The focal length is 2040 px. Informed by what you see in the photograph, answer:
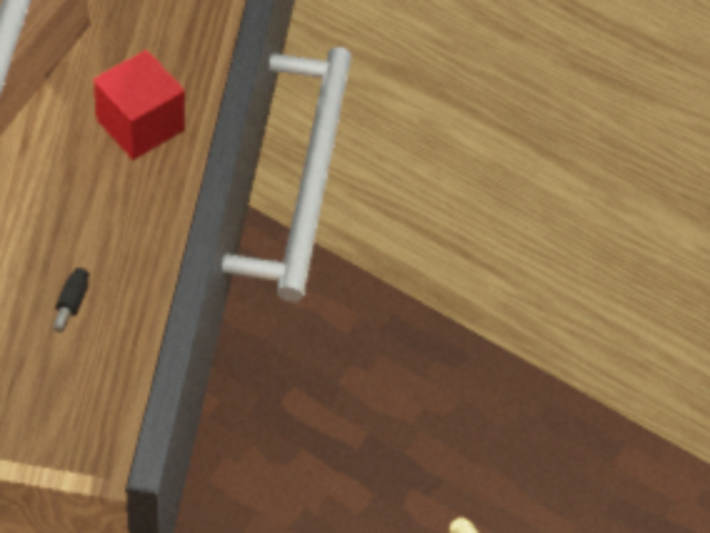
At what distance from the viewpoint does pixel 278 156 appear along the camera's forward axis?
7.964 feet

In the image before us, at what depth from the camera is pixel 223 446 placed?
1.219 meters

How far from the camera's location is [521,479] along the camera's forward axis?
122.0 centimetres

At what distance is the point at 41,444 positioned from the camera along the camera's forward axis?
852 millimetres
